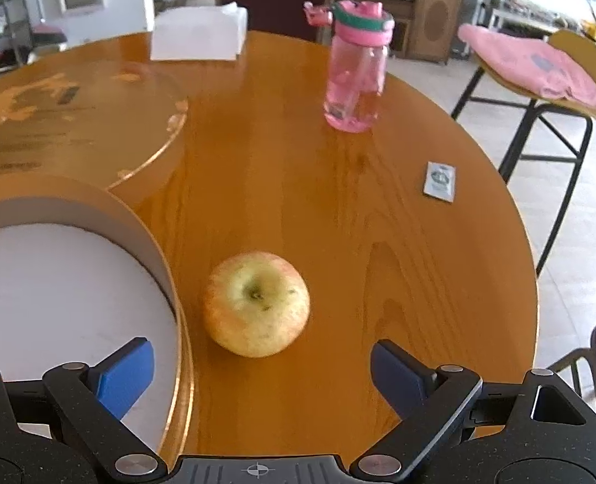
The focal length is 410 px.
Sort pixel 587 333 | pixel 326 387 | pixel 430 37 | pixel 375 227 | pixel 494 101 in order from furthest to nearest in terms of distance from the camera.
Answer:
pixel 430 37
pixel 587 333
pixel 494 101
pixel 375 227
pixel 326 387

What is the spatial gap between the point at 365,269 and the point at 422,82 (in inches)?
92.49

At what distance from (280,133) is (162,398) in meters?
0.371

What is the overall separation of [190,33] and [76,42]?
259.9cm

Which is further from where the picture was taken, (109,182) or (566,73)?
(566,73)

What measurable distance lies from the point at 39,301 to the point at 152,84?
0.340 meters

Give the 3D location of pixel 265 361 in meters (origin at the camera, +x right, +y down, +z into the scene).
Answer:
(-0.025, 0.095, 0.319)

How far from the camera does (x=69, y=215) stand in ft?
1.144

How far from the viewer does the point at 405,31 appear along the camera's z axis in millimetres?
2443

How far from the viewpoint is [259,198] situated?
0.442 m

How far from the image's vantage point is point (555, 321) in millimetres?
1325

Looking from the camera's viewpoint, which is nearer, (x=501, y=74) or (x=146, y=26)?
(x=501, y=74)

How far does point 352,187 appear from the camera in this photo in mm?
470

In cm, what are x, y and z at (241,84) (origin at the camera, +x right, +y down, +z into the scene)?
(-8.5, -24.8, 61.1)

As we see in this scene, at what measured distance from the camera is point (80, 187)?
32.1cm

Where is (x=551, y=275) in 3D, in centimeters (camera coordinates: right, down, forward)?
(105.3, 12.8, 147.3)

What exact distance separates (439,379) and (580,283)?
5.961 feet

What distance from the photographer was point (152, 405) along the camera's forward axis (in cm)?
26.3

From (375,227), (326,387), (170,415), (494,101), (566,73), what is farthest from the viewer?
(494,101)

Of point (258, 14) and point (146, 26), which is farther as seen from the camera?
point (146, 26)

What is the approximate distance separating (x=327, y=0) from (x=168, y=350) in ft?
4.068

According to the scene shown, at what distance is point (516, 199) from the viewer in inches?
68.60

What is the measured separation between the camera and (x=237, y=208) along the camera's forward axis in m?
0.430
